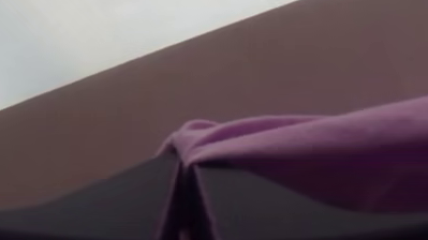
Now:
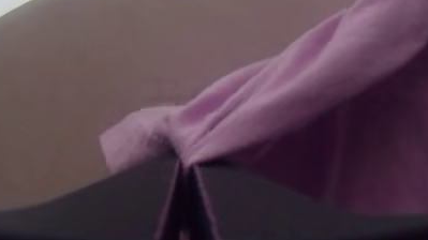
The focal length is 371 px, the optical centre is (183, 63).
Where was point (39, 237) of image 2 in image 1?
on the gripper
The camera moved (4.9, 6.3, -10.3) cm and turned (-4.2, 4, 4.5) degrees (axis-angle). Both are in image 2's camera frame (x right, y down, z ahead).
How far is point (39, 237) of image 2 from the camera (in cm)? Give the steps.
Same point in image 1: it moves with the camera, so can't triangulate
Estimated depth ≈ 3.9 cm
